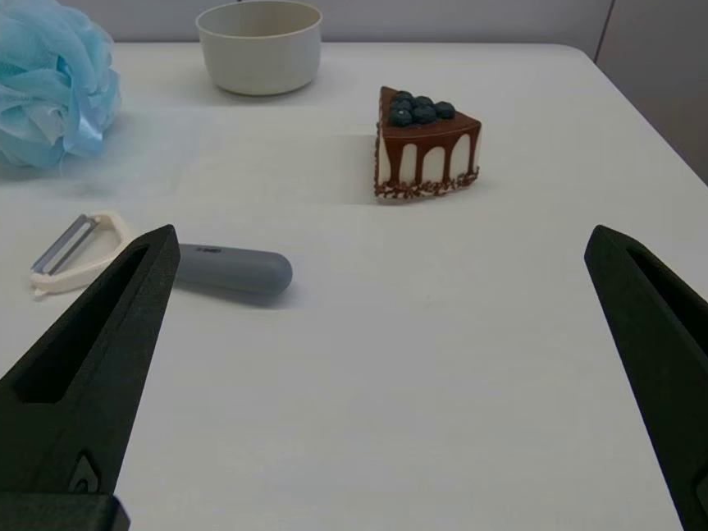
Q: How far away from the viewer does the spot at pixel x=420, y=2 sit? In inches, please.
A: about 23.0 in
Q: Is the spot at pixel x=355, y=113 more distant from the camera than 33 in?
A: no
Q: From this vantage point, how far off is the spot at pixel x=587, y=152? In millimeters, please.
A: about 427 mm
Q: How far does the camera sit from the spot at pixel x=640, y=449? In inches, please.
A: about 8.9 in
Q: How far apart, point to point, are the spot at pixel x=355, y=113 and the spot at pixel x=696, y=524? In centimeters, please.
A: about 43.0 cm
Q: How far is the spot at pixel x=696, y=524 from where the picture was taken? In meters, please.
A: about 0.086 m
